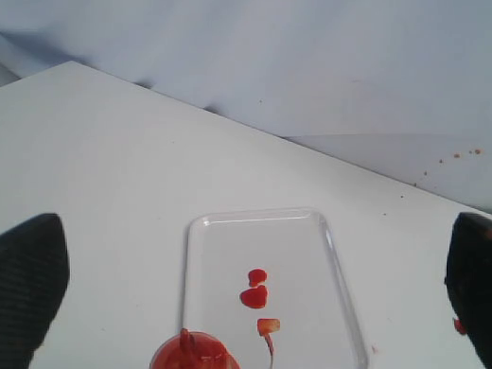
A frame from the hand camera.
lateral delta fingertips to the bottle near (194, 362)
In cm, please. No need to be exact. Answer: Left: 3 centimeters
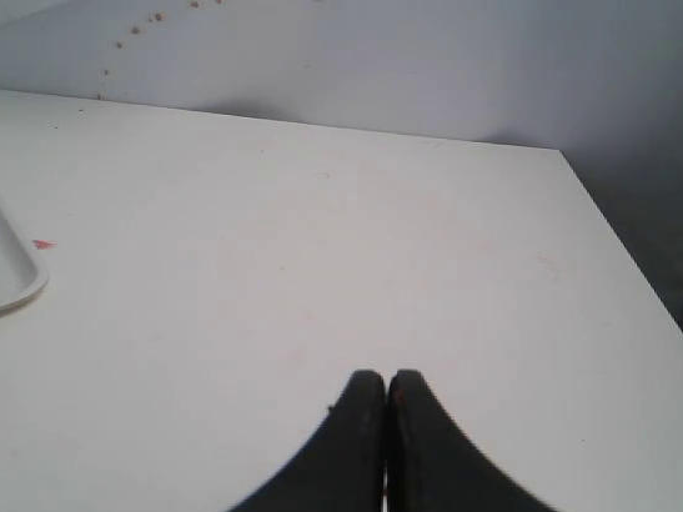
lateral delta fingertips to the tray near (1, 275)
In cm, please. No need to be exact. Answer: Left: 24 centimeters
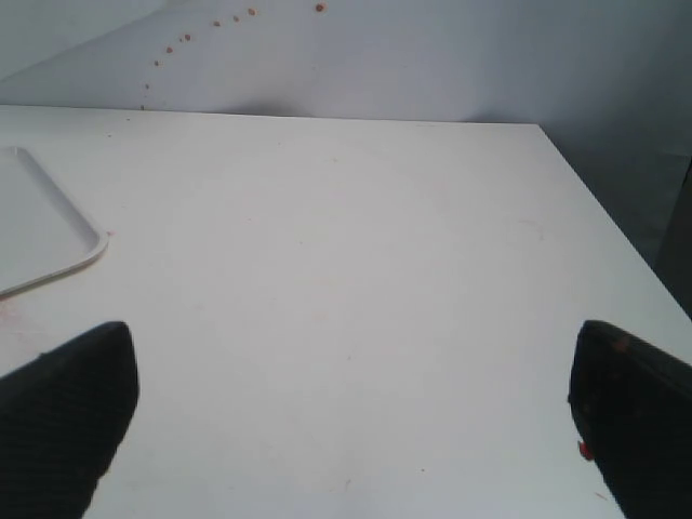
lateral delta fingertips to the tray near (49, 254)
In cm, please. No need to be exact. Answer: Left: 24 centimeters
